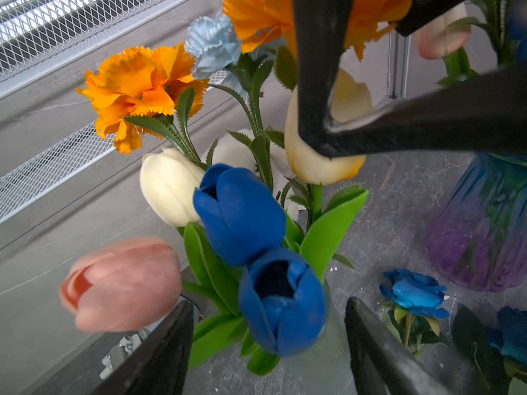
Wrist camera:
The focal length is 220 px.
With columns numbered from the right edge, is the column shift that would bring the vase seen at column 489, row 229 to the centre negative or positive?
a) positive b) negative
a)
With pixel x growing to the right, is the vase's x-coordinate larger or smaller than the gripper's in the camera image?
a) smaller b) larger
b)
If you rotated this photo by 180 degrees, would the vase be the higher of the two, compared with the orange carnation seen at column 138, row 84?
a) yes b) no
a)
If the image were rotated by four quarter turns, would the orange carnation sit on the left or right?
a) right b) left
b)
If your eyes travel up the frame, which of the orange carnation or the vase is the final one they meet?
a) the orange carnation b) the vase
a)
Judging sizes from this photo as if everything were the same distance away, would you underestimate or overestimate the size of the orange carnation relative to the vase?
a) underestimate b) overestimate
b)
